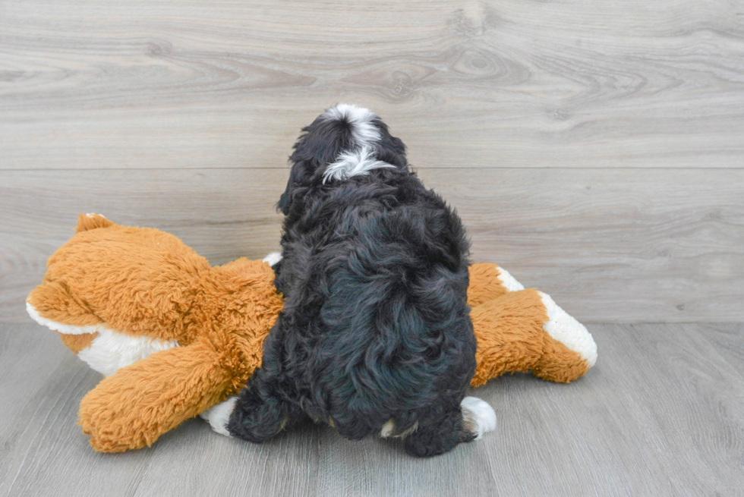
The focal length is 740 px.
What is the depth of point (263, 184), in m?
0.824
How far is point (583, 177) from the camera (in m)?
0.840
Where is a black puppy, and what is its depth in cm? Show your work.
Position in the image: (365, 301)
Edge pixels: (356, 107), (371, 432)
Apparent size = √((371 − 356)² + (432 − 107)²) = 325 px
Real size ≈ 26.2 cm
Distance from the camera = focal length × real size / apparent size = 740 × 26.2 / 325 = 59.7 cm
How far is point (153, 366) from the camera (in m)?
0.636
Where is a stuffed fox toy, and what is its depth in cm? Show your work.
Position in the image: (227, 323)
Edge pixels: (31, 314), (596, 346)
Apparent size = √((596 − 31)² + (346 − 314)²) = 566 px
Real size ≈ 51.3 cm
Distance from the camera = focal length × real size / apparent size = 740 × 51.3 / 566 = 67.1 cm
